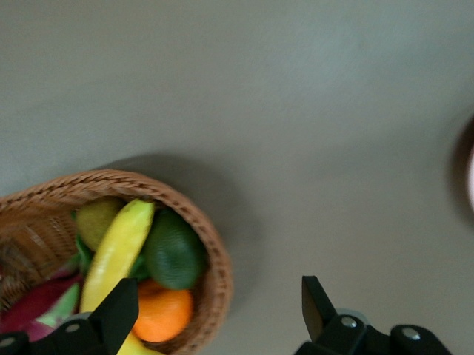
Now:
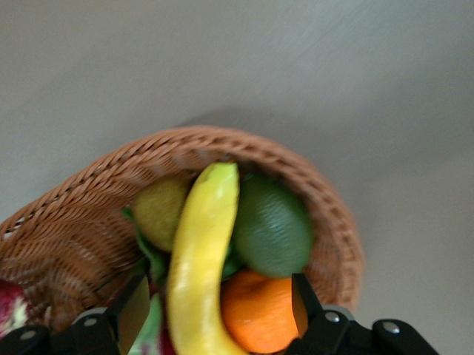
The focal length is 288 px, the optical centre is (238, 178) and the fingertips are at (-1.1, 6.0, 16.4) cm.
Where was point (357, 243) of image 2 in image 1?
[229, 277]
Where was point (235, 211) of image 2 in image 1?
[144, 236]
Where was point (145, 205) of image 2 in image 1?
[84, 217]
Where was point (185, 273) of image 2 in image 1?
[98, 273]
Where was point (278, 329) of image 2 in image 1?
[161, 325]
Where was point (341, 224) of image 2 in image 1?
[219, 261]
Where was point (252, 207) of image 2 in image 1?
[159, 235]
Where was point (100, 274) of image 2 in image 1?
[45, 257]
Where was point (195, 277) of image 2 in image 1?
[105, 277]
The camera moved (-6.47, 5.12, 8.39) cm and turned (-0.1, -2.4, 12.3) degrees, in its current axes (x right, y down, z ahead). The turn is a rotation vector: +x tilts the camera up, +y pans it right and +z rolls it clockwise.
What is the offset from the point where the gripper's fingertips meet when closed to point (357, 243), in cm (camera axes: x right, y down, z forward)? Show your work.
Same point in image 1: (229, 277)
Lens distortion: small
Without the rotation = (229, 277) rotated by (0.1, 2.4, -12.3) degrees = (262, 275)
Shift in x = 262 − 357 = -95 px
Pixels from centre = 262 − 238 = 24 px
Depth = (focal length × move right − pixels from centre × move ahead) / shift = (288 × (-6.47) − 24 × 8.39) / (-95) = (-1863.36 − 201.36) / (-95) = -2064.72 / (-95) = 21.7 cm
Right of the camera = (x − centre x) × depth / focal length = (357 − 238) × 21.7 / 288 = 9.0 cm
Down from the camera = (y − centre y) × depth / focal length = (243 − 178) × 21.7 / 288 = 4.9 cm
From the fingertips = (right, down, depth) − fingertips = (9.0, 4.9, 21.7) − (-1.1, 6.0, 16.4) = (10.1, -1.1, 5.3) cm
Is that point where the fingertips would close? no
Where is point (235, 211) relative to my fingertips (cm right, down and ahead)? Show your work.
Same point in image 1: (144, 236)
Lens distortion: small
Without the rotation = (144, 236) rotated by (0.1, 2.4, -12.3) degrees = (171, 252)
Shift in x = 171 − 235 = -64 px
Pixels from centre = 171 − 238 = -67 px
Depth = (focal length × move right − pixels from centre × move ahead) / shift = (288 × (-6.47) − (-67) × 8.39) / (-64) = (-1863.36 − (-562.13)) / (-64) = -1301.23 / (-64) = 20.3 cm
Right of the camera = (x − centre x) × depth / focal length = (235 − 238) × 20.3 / 288 = -0.2 cm
Down from the camera = (y − centre y) × depth / focal length = (211 − 178) × 20.3 / 288 = 2.3 cm
From the fingertips = (right, down, depth) − fingertips = (-0.2, 2.3, 20.3) − (-1.1, 6.0, 16.4) = (0.9, -3.7, 3.9) cm
Is that point where the fingertips would close? no
